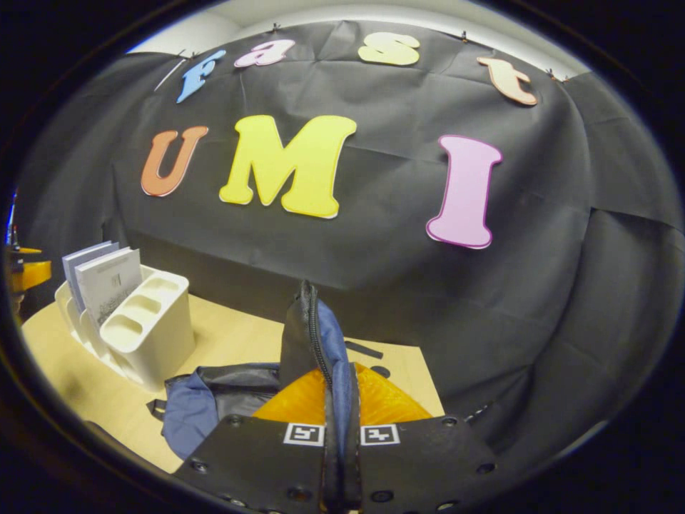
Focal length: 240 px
<question>Tell me whether the spot at pixel 198,314 is closer to the camera than the rack seen at 148,332.</question>
<answer>no</answer>
<question>Tell me whether the spot at pixel 414,219 is closer to the camera than the spot at pixel 265,309.</question>
<answer>yes</answer>
<question>Tell me whether the spot at pixel 154,215 is closer to the camera than the spot at pixel 494,350.</question>
<answer>no</answer>
